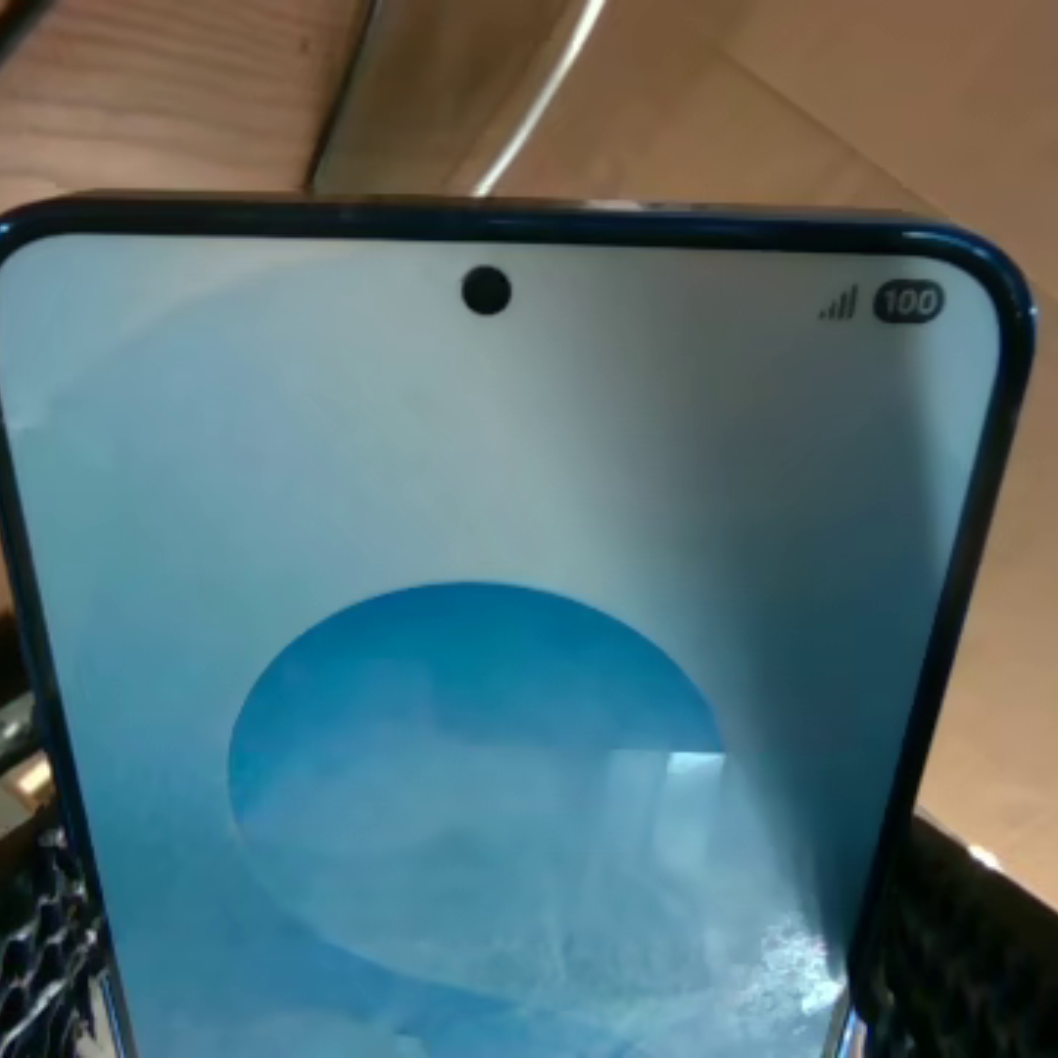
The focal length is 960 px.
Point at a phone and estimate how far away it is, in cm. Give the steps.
Pixel: (495, 483)
Edge pixels: (22, 623), (953, 639)
Size in the image = √((953 - 22)² + (639 - 623)²) = 931 px
True size ≈ 7.4 cm
Depth = focal length · true size / size in the image = 960 · 7.4 / 931 = 7.6 cm
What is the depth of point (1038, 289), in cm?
75.5
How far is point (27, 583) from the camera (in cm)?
7.5
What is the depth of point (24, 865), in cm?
8.0
